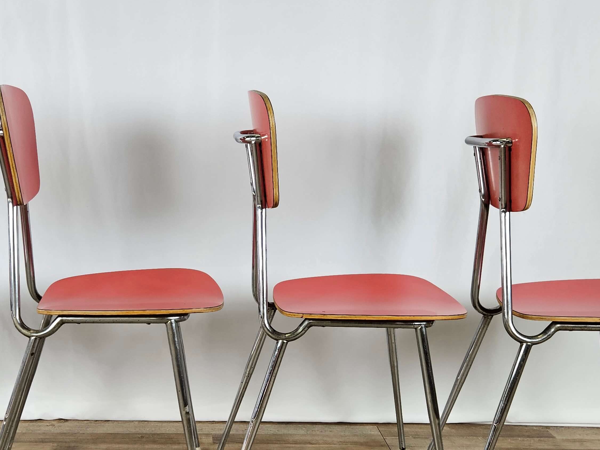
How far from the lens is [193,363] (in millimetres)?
2235

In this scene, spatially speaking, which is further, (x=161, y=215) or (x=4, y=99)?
(x=161, y=215)

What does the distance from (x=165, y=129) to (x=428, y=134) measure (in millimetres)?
775

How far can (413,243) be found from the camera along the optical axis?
7.47 ft

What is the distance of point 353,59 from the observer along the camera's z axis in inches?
85.8

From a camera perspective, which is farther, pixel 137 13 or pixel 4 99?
pixel 137 13

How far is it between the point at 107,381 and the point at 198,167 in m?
0.72

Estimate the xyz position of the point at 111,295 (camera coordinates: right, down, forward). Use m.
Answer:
(-0.42, 0.16, 1.58)

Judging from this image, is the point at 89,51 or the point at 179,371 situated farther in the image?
the point at 89,51

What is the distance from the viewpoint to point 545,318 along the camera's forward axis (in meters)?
1.59

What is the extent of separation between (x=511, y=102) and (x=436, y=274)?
0.87 m

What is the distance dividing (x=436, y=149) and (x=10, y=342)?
4.66ft

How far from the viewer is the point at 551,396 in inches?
93.9

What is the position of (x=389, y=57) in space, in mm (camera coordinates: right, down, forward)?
(251, -482, 2193)

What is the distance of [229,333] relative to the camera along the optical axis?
2.24 m

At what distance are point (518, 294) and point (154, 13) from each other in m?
1.24

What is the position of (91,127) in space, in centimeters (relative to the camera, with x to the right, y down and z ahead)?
(-61, -29, 211)

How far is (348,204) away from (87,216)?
786 mm

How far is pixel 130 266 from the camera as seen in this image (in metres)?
2.17

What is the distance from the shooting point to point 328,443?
2113 mm

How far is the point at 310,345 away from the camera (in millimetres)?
2279
